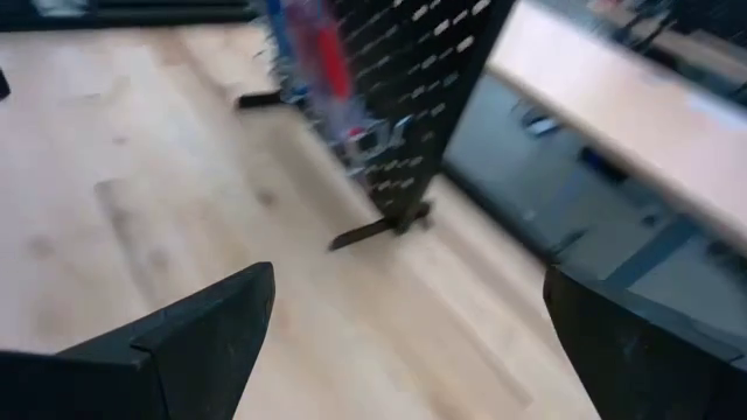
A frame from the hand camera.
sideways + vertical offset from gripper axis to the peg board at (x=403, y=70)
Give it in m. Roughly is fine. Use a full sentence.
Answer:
To line the gripper up with the peg board at (x=403, y=70) in its own frame, it should move 0.01 metres right and 0.06 metres up.
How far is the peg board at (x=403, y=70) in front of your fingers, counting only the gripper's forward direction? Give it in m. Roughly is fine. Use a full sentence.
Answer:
Only counting the approach direction, the peg board at (x=403, y=70) is forward of the fingertip plane by 0.23 metres.
